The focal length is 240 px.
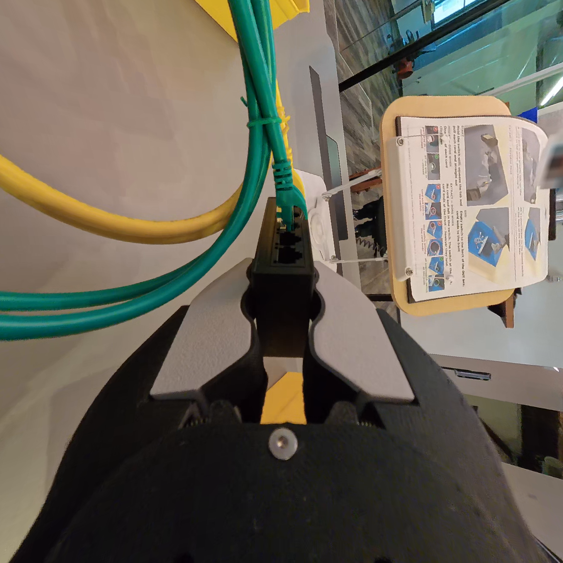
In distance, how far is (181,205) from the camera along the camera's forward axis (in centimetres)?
25.1

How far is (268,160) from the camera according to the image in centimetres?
10.1

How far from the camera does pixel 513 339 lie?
3.656 meters

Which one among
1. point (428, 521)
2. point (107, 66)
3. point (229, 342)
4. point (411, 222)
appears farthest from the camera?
point (411, 222)

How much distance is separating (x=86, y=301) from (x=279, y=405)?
0.271 meters

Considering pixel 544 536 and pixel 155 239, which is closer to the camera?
pixel 155 239

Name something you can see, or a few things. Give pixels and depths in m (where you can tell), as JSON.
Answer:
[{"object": "green cord", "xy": [254, 103]}, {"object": "black switch", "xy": [281, 252], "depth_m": 0.103}]

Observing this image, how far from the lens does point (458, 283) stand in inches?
15.39

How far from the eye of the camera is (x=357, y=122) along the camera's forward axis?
10.182ft

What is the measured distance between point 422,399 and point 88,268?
0.745 feet

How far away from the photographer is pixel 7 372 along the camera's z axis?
148 mm

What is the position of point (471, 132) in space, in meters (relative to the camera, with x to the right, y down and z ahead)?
(0.304, -0.237, 0.377)

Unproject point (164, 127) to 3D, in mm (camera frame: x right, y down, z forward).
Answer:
(-119, -156, 240)

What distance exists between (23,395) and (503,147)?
25.66 inches

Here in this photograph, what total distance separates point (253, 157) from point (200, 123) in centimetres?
23.9

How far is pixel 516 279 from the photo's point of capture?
16.01 inches

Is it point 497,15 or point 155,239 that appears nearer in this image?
point 155,239

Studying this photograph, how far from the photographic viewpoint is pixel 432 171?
1.216 feet
